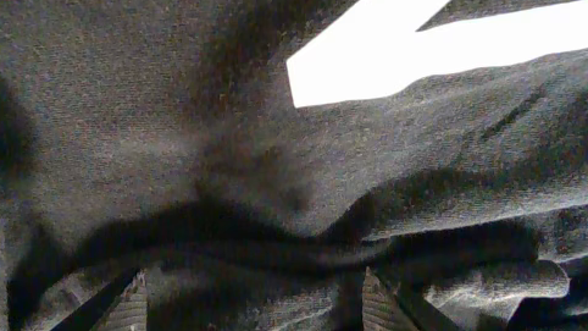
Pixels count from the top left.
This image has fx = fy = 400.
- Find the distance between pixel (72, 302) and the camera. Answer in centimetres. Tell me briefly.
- 10 centimetres, roughly.
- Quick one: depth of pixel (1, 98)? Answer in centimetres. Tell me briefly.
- Its depth is about 8 centimetres.
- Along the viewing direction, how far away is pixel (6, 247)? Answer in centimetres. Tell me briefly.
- Pixel (6, 247) sits about 9 centimetres away.
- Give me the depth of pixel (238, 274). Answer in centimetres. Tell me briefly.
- About 10 centimetres from the camera.
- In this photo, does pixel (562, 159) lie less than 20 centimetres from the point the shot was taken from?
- Yes
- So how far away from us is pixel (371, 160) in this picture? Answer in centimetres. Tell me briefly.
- The depth is 10 centimetres.
